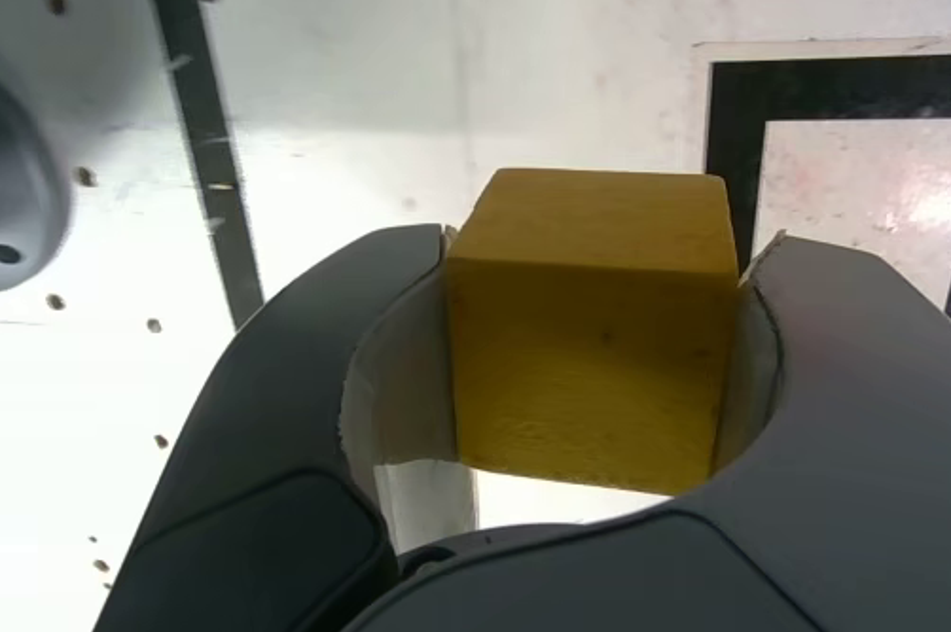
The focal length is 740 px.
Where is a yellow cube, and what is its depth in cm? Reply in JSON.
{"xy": [590, 282], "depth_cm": 9.8}
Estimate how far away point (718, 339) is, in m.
0.098
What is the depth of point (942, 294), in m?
0.240
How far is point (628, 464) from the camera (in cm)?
11.1
